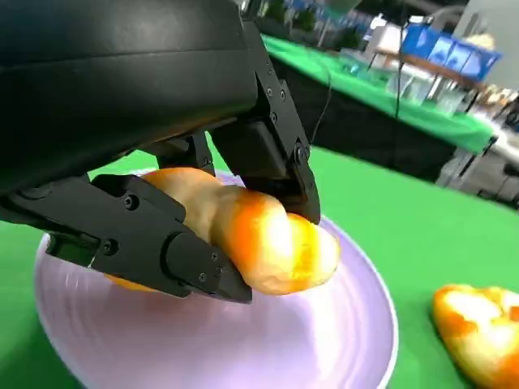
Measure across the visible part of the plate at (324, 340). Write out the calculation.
Real span ≈ 18.1 cm
Edges: (36, 303), (392, 303)
Span in pixels = 392 - 36 = 356 px
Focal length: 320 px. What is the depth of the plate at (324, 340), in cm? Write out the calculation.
Distance = focal length * real span / span in pixels = 320 * 18.1 / 356 = 16.3 cm
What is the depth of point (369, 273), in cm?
21.7
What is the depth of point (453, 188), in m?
0.884
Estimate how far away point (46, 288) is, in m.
0.134
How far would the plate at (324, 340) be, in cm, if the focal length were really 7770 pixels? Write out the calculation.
Distance = focal length * real span / span in pixels = 7770 * 18.1 / 356 = 395.0 cm
